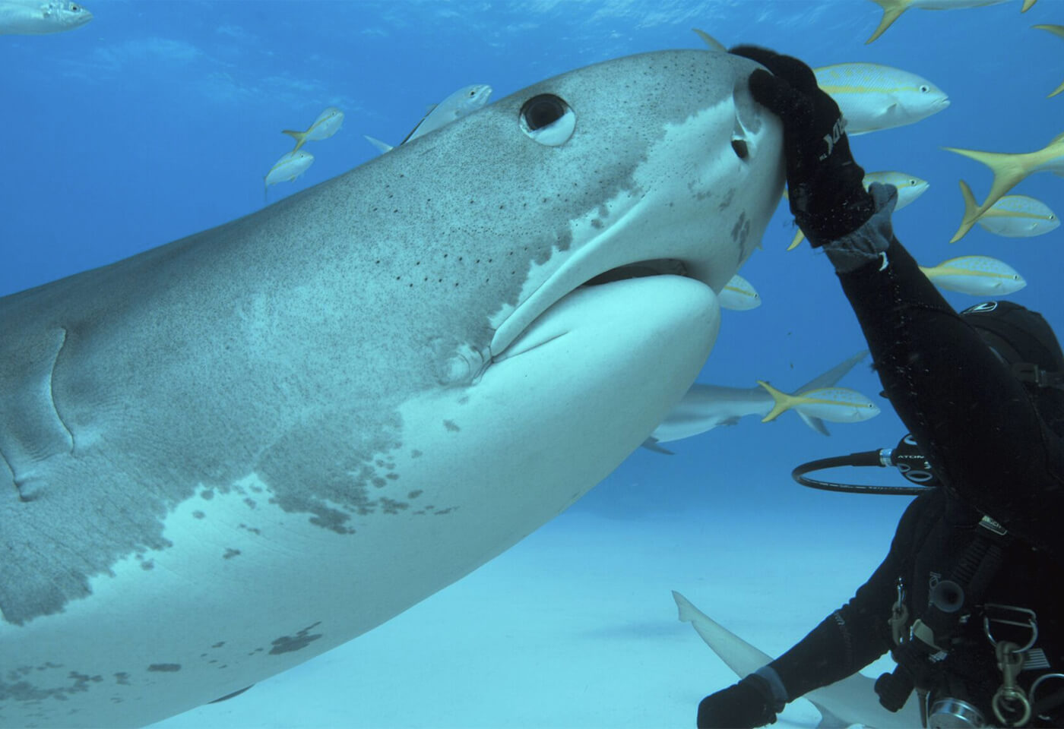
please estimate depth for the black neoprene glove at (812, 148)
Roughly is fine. 26 inches
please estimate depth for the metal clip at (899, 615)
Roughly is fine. 46 inches
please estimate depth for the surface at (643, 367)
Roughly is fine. 26 inches
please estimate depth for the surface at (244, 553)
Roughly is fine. 27 inches
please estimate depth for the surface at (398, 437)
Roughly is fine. 26 inches
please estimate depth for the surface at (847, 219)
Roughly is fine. 28 inches
